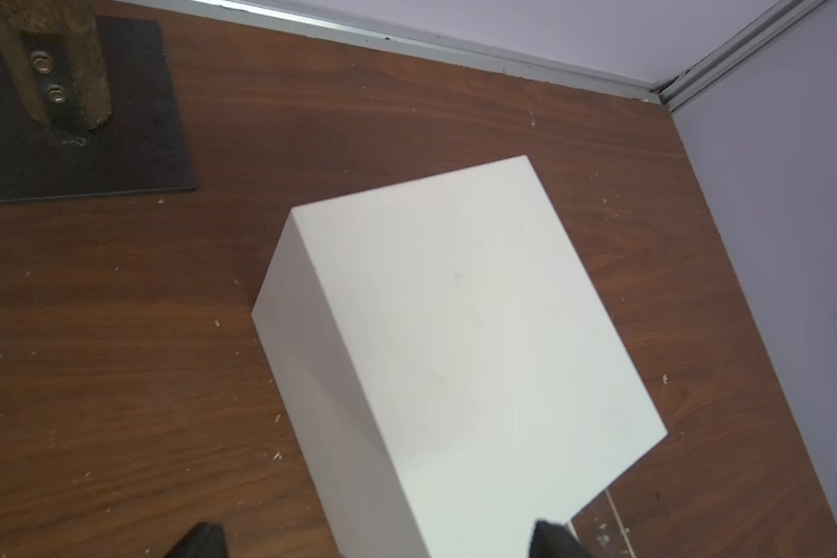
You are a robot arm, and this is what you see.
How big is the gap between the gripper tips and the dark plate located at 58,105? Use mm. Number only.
308

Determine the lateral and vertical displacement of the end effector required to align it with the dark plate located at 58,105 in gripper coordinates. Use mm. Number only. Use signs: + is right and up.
-200, 63

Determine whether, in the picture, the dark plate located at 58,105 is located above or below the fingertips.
above

